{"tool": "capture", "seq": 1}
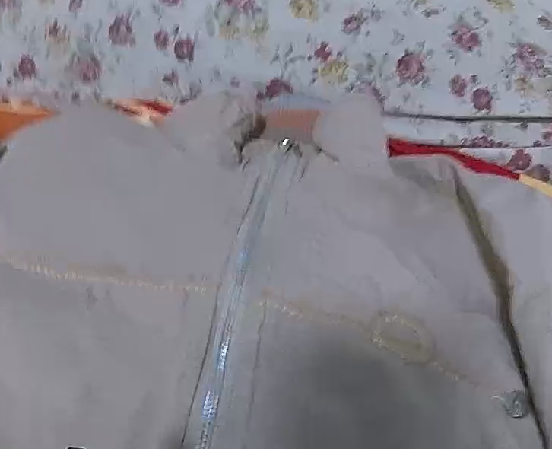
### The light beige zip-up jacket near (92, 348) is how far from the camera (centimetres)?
19.4 centimeters.

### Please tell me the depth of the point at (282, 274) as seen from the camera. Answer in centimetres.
23.9 centimeters.

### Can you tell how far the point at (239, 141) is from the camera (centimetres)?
33.2 centimeters.

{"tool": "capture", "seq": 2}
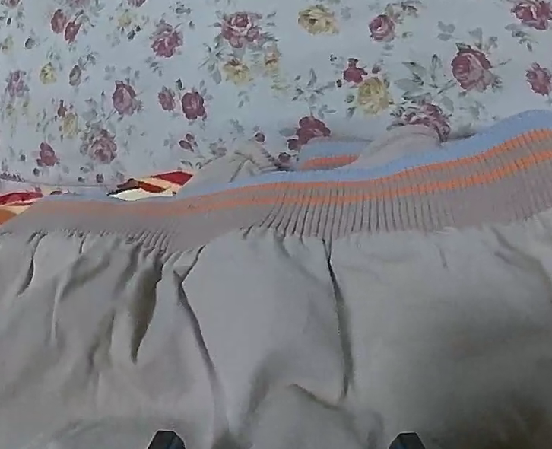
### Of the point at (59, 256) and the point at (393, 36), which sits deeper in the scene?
The point at (393, 36).

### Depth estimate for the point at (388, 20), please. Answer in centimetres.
28.0 centimeters.

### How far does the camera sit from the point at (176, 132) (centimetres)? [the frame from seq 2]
35.3 centimeters.

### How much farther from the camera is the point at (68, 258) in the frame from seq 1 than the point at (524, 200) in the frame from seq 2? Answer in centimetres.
6.7 centimeters.

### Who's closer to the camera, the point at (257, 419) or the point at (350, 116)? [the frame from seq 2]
The point at (257, 419).

